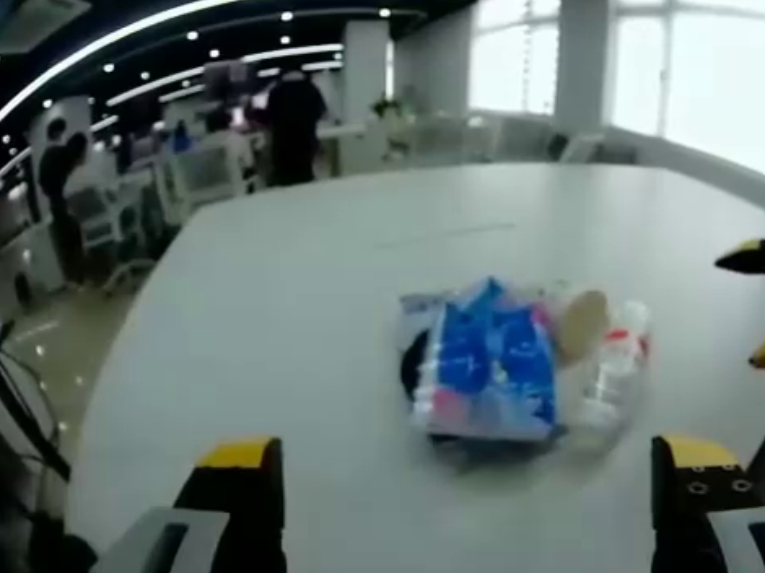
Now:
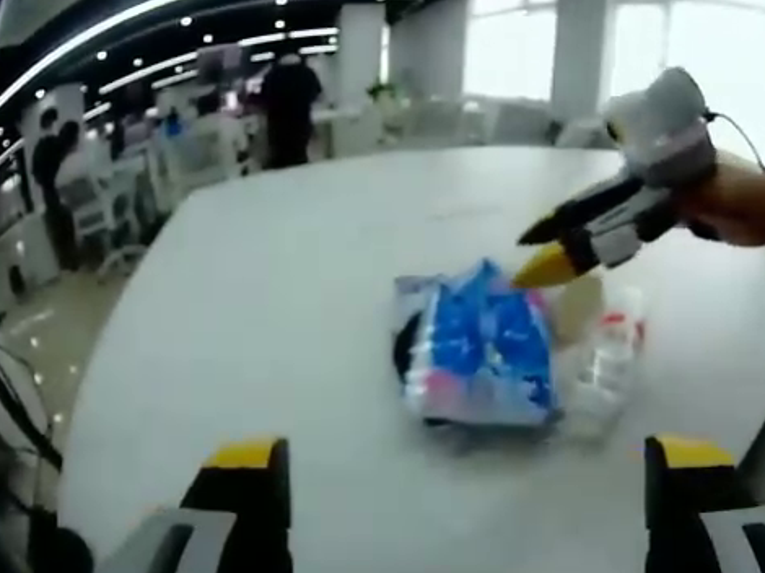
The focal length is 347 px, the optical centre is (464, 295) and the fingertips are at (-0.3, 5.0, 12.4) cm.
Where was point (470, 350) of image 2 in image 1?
[476, 368]
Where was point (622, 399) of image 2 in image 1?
[625, 414]
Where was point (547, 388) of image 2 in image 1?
[551, 404]
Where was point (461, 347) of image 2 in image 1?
[467, 365]
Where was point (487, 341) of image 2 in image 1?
[493, 358]
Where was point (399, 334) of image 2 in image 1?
[406, 352]
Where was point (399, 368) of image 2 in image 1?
[407, 386]
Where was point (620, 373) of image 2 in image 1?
[624, 388]
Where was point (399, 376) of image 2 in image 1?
[407, 394]
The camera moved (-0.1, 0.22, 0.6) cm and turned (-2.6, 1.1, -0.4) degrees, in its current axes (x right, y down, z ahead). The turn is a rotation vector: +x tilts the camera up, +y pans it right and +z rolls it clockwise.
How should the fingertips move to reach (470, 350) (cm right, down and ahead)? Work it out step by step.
Match in image 1: (476, 368)
Lens distortion: small
With the camera's turn undone = (476, 368) rotated by (2.6, -1.1, 0.4) degrees = (469, 352)
Shift in y = 352 − 350 = 2 px, too small to triangulate
Depth by eye ≈ 24.0 cm
Right of the camera = (x − centre x) × depth / focal length = (470 − 464) × 24.0 / 347 = 0.4 cm
Down from the camera = (y − centre y) × depth / focal length = (350 − 295) × 24.0 / 347 = 3.8 cm
Offset = (right, down, depth) − fingertips = (0.4, 3.8, 24.0) − (-0.3, 5.0, 12.4) = (0.7, -1.2, 11.6) cm
If I closed now, would that point be between the fingertips? no
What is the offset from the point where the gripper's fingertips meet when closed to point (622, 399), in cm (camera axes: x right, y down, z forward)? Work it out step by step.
Match in image 1: (625, 414)
Lens distortion: too large to triangulate
Depth by eye ≈ 25.4 cm
Right of the camera ≈ 12.9 cm
Down from the camera ≈ 8.5 cm
Offset = (right, down, depth) − fingertips = (12.9, 8.5, 25.4) − (-0.3, 5.0, 12.4) = (13.2, 3.5, 13.0) cm
If I closed now, would that point be between the fingertips? no
